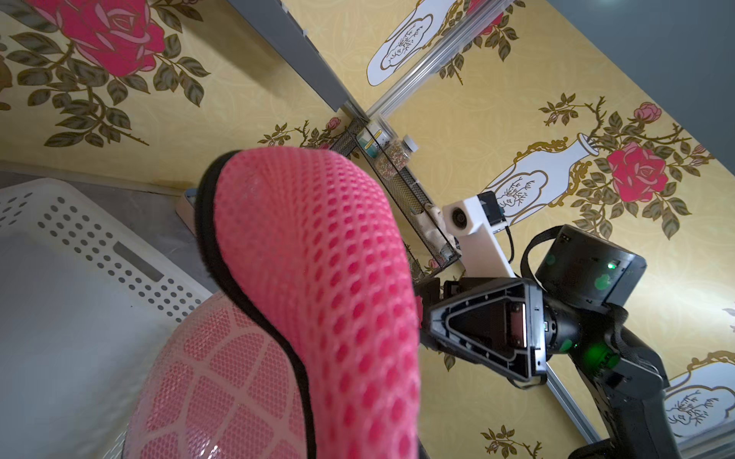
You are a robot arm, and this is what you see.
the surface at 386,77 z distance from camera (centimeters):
73.2
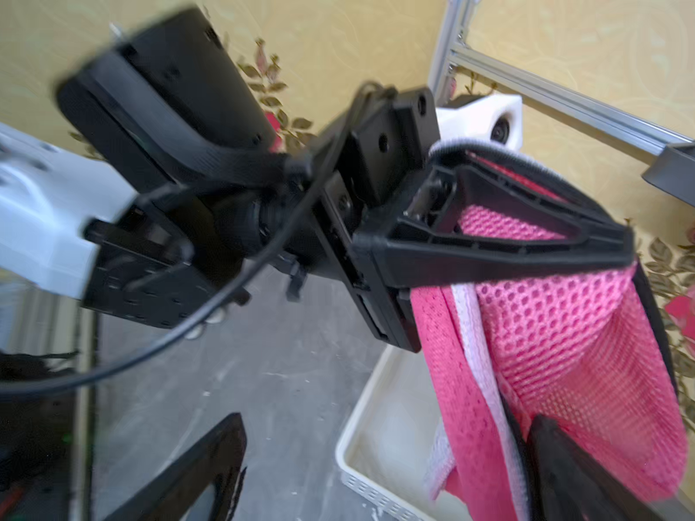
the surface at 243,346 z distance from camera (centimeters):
53.1
